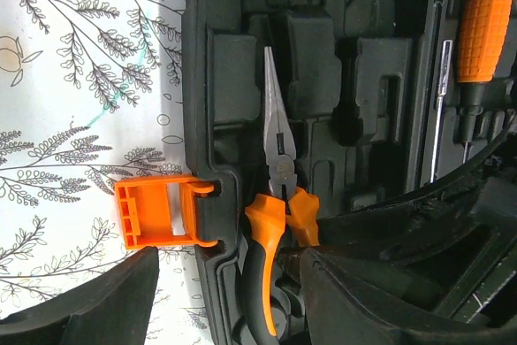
Question: how much to nudge the hand left or right for the orange latch at column 142, row 198
Use cm. Just the number. Positive means left.
Answer: +4.4

Question: What's the straight-line gap from fingertip to the pliers? Use cm. Just the number.
Answer: 5.2

Question: Is the orange latch at column 142, row 198 beyond where the jaws end up after a 5 cm advance along their pointing direction? Reply YES or NO.
Answer: NO

Question: Q: lateral offset of the screwdriver at column 486, row 12 from the end effector's fingertips. Use cm. Just the number. Positive means left.
Answer: -16.3

Question: If I'm looking through this camera, how far away is the screwdriver at column 486, row 12? Use cm. Just the number.
Answer: 21.7

